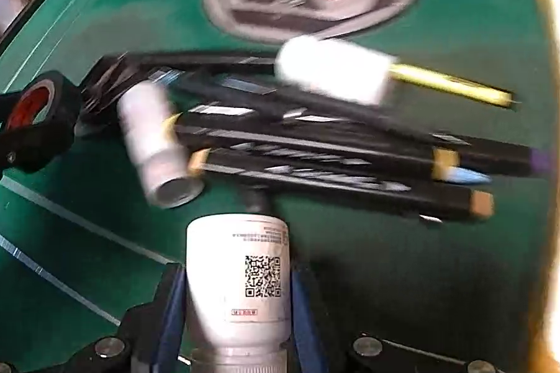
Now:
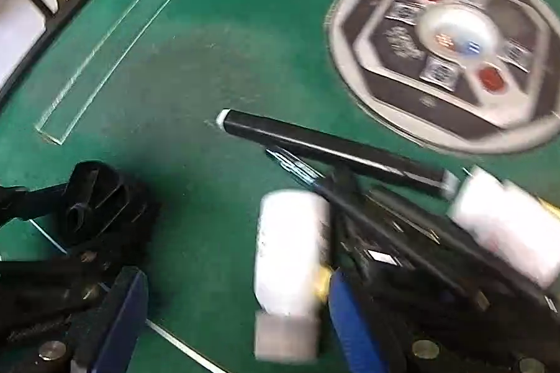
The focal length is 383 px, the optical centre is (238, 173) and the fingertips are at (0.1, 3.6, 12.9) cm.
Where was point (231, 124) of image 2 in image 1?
[127, 59]
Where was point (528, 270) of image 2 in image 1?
[349, 96]
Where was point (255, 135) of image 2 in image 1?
[139, 62]
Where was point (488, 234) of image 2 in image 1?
[309, 80]
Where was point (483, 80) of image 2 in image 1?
out of view
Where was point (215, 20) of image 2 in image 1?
[127, 1]
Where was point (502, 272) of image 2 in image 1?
[329, 104]
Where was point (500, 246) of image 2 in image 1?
[320, 85]
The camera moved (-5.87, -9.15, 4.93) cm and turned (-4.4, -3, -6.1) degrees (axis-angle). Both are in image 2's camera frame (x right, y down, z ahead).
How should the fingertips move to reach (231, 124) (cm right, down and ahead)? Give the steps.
Match in image 1: (127, 59)
Lens distortion: too large to triangulate
Depth by eye ≈ 23.7 cm
Right of the camera = (x − centre x) × depth ÷ focal length = (231 − 238) × 23.7 ÷ 383 = -0.4 cm
Down from the camera = (y − centre y) × depth ÷ focal length = (124 − 173) × 23.7 ÷ 383 = -3.0 cm
Offset = (right, down, depth) − fingertips = (-0.4, -3.0, 23.7) − (0.1, 3.6, 12.9) = (-0.5, -6.6, 10.8) cm
If I closed now, would that point be between the fingertips? no
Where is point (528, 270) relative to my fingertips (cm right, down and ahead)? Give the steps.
Match in image 1: (349, 96)
Lens distortion: too large to triangulate
Depth by eye ≈ 13.5 cm
Right of the camera ≈ 13.4 cm
Down from the camera ≈ 4.5 cm
Offset = (right, down, depth) − fingertips = (13.4, 4.5, 13.5) − (0.1, 3.6, 12.9) = (13.3, 0.9, 0.6) cm
If I closed now, would that point be between the fingertips? no
